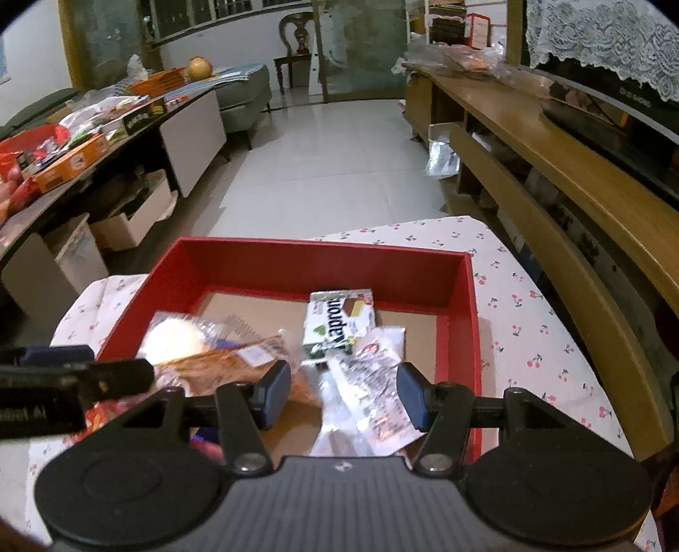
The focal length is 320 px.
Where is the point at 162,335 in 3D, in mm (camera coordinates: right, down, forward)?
(-147, 32, 226)

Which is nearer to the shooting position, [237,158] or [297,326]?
[297,326]

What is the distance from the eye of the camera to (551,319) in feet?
0.91

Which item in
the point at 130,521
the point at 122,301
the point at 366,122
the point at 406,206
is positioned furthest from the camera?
the point at 366,122

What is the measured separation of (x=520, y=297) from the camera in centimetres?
30.1

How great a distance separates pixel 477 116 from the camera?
439mm

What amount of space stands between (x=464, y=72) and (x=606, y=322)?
2.869ft

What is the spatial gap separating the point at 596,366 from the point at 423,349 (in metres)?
0.19

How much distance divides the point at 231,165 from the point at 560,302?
143.0cm

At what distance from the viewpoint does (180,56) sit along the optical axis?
2.49m

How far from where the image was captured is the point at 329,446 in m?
0.19

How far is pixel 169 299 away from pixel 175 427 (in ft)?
0.86

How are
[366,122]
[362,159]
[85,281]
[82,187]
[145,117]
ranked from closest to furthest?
1. [82,187]
2. [85,281]
3. [145,117]
4. [362,159]
5. [366,122]

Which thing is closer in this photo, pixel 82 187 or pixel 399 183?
pixel 82 187

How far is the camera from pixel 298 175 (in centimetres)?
118.8

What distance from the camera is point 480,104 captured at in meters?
0.47

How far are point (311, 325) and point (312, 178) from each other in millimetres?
1007

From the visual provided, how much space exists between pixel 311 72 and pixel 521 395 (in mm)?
2966

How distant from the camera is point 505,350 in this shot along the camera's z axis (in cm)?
26.2

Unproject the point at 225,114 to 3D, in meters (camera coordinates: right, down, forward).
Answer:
(-0.557, -0.862, 1.253)

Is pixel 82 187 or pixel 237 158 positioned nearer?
pixel 82 187

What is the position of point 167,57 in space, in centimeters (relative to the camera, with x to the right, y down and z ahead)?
(-204.7, -277.6, 246.1)

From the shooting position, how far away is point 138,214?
68.4 cm
